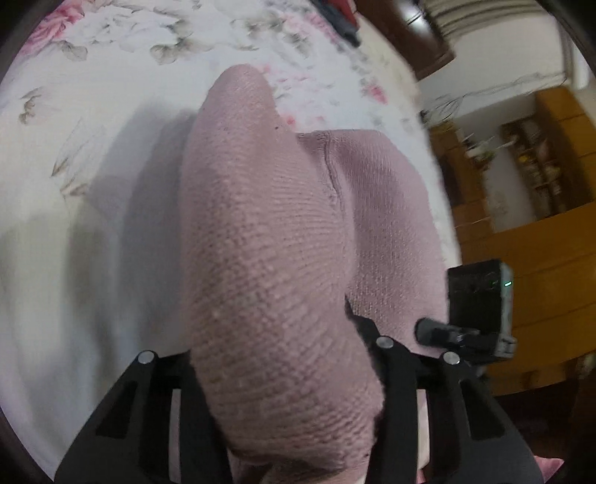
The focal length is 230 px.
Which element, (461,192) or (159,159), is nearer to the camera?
(159,159)

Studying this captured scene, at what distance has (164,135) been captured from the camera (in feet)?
0.342

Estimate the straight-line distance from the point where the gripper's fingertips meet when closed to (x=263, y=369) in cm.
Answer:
8.0

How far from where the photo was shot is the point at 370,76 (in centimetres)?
54.1

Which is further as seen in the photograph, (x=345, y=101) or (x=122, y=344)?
(x=345, y=101)

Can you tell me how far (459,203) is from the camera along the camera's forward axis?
151.7 centimetres

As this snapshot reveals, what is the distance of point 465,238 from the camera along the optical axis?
1416 millimetres

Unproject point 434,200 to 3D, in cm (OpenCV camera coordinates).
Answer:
(44.7, -14.4, 64.4)

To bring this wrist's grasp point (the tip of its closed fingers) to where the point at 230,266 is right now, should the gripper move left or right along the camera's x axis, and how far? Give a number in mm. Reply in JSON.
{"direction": "left", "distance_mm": 19}

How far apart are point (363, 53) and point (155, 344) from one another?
37.84 inches

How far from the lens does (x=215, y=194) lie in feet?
0.229

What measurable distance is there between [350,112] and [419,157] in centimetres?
47.6

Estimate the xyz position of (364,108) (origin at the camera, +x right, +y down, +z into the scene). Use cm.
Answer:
(14.2, -29.2, 41.5)

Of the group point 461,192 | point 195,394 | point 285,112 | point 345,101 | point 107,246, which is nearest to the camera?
point 195,394

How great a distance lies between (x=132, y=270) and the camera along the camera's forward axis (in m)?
0.082

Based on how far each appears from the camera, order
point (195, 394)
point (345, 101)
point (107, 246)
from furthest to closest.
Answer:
point (345, 101), point (107, 246), point (195, 394)

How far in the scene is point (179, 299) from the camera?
97 millimetres

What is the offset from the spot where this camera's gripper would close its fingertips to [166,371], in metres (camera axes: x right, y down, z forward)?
(-0.049, 0.012, -0.066)

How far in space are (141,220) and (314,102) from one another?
0.860 feet

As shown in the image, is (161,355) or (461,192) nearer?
(161,355)

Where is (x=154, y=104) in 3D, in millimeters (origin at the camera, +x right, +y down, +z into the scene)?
(-91, -88, 102)

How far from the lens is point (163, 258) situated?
95mm

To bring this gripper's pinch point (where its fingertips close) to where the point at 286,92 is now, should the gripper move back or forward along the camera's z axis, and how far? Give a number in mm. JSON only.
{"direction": "forward", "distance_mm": 87}

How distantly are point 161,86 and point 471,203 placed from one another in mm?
2040

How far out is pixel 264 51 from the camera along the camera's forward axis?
20.7cm

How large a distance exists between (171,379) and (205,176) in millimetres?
75

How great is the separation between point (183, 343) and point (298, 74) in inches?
12.87
